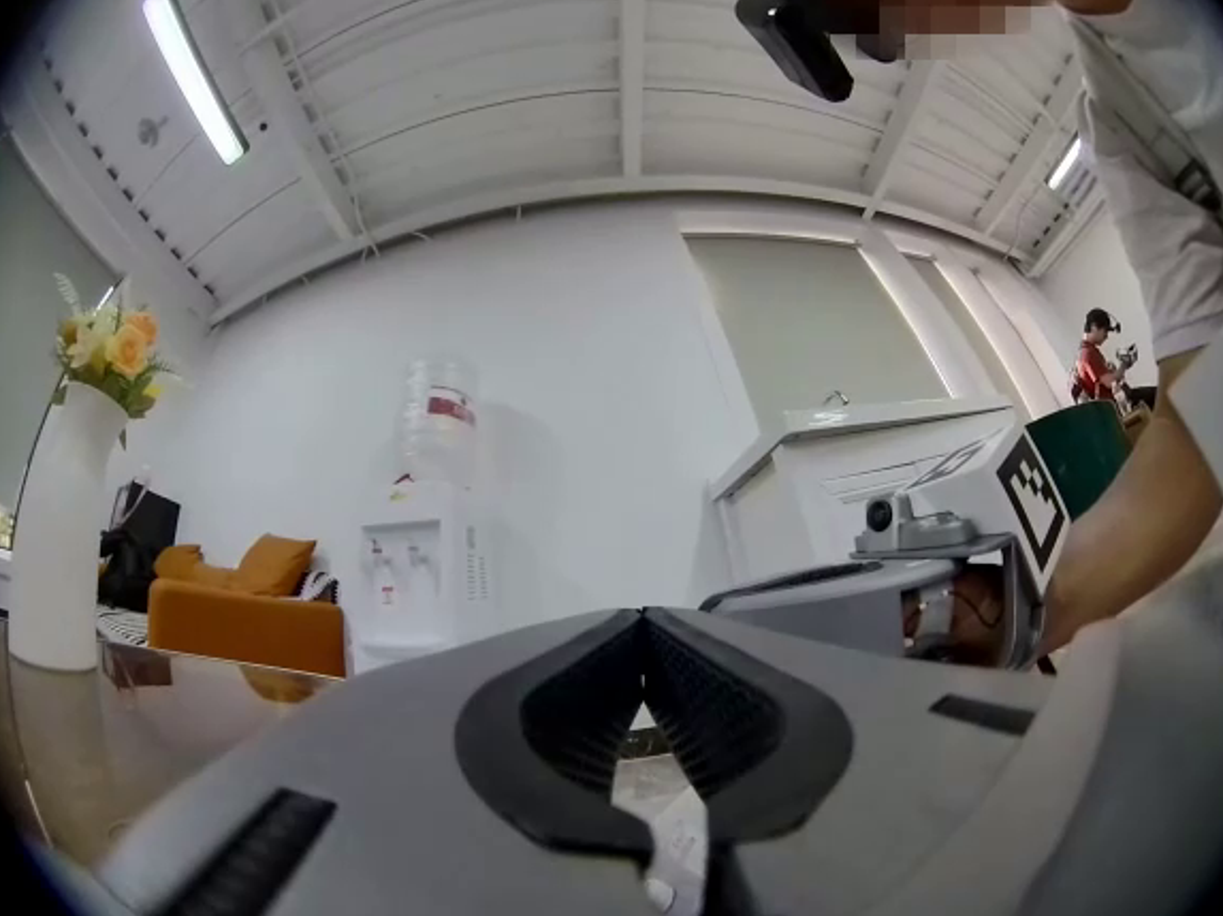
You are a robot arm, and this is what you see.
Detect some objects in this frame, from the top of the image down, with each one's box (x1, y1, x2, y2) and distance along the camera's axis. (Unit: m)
- clear water bottle: [397, 357, 476, 487]; 0.883 m
- white cabinet: [711, 397, 1016, 585]; 0.583 m

